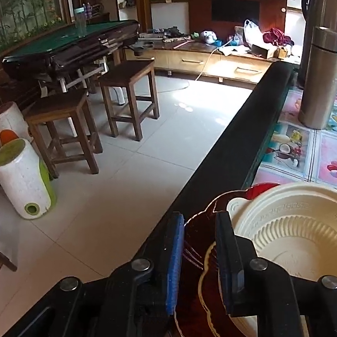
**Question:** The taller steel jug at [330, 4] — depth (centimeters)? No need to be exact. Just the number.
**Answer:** 34

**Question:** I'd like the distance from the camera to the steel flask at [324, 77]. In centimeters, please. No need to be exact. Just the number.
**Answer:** 31

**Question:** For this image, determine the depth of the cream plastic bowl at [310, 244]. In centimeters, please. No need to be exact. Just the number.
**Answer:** 18

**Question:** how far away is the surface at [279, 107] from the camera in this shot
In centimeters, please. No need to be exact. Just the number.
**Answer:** 44

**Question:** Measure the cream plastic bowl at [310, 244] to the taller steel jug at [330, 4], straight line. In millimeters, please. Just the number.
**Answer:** 510

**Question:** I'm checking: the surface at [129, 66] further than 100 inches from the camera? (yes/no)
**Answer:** No.

